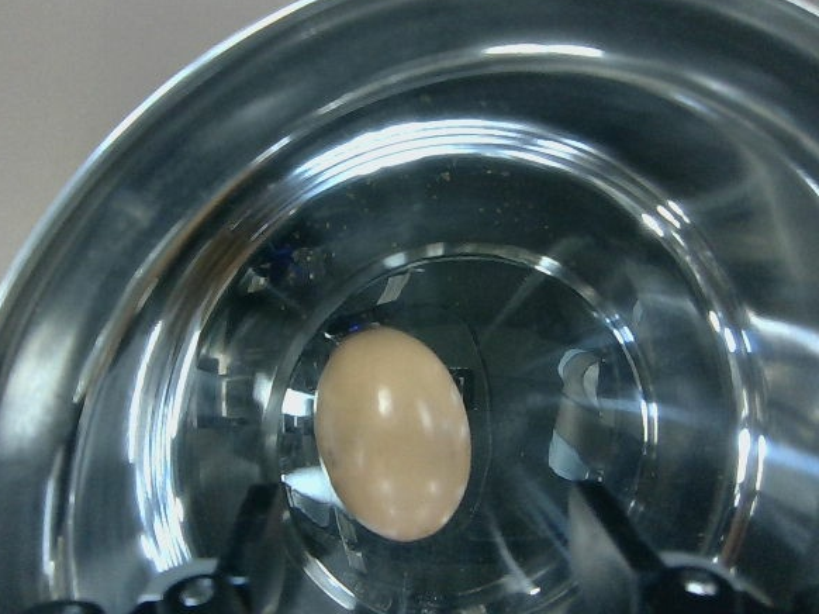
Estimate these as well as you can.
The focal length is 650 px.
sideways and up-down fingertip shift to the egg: Left 0.3 in, then up 0.6 in
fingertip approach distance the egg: 0.9 in
